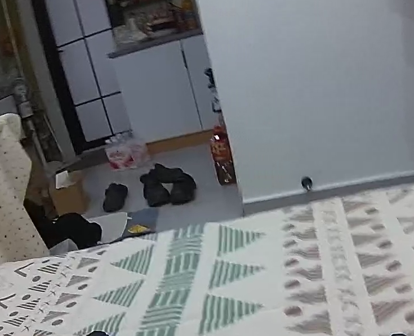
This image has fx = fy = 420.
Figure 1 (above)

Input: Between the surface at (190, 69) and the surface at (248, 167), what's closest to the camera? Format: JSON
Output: {"result": "surface at (248, 167)"}
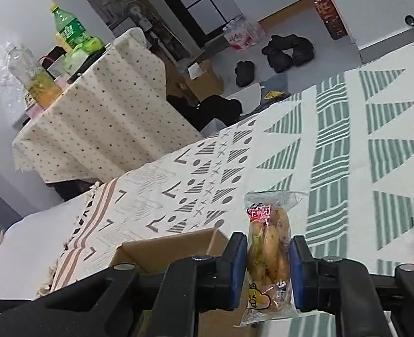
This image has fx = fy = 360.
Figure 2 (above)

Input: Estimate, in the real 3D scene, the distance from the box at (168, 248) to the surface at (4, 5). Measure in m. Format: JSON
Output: {"result_m": 1.94}
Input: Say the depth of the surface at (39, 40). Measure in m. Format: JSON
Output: {"result_m": 1.73}
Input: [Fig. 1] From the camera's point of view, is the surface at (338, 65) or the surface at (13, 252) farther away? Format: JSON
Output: {"result": "surface at (338, 65)"}
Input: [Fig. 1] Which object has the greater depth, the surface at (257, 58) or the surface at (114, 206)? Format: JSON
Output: {"result": "surface at (114, 206)"}
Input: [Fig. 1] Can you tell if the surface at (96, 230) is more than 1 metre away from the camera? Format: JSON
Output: {"result": true}
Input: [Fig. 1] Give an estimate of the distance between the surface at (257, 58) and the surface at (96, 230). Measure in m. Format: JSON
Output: {"result_m": 1.02}
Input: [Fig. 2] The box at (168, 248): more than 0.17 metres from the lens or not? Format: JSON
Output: {"result": true}
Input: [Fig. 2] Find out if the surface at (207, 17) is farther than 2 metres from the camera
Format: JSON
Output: {"result": true}
